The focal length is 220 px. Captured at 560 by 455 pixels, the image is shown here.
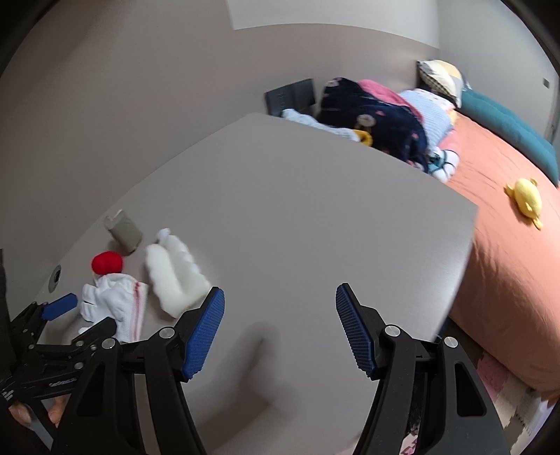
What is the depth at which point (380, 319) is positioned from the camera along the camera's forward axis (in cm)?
8.3

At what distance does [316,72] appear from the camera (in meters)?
0.498

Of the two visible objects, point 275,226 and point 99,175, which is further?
point 99,175

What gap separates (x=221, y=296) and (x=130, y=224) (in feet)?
0.643

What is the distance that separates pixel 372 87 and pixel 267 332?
0.636 meters

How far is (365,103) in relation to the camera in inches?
17.32

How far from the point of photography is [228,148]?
1.198 feet

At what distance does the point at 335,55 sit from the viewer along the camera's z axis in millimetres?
494

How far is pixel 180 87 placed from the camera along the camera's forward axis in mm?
307

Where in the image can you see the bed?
(508,280)

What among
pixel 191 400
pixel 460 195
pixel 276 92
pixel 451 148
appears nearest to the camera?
pixel 191 400

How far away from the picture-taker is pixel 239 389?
0.465ft

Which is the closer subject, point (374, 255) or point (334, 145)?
point (374, 255)

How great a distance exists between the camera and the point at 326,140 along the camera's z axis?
33.2 centimetres

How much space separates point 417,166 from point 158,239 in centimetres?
56.7

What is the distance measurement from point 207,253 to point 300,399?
0.572ft

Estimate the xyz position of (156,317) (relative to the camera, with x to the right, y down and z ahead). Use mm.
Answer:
(-131, 87, 189)

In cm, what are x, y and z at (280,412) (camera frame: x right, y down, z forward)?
(0.0, 13.9, 12.7)
